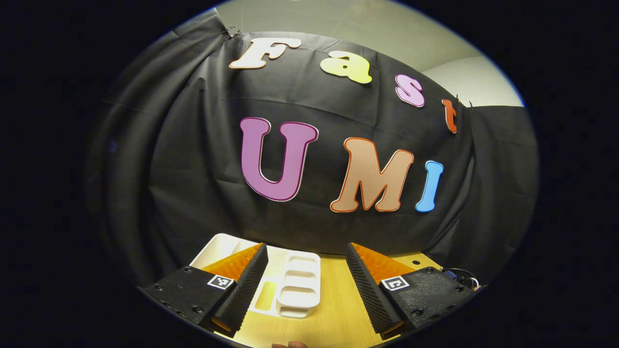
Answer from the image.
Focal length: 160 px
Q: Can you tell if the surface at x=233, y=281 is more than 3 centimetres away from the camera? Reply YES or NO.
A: YES
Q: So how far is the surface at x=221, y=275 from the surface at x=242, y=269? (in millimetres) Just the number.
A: 18
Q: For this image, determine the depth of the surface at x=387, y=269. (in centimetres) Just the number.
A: 8.0
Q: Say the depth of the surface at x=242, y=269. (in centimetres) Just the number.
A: 8.4
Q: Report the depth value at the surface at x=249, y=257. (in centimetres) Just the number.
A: 10.4
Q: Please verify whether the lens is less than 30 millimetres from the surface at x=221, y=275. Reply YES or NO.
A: NO
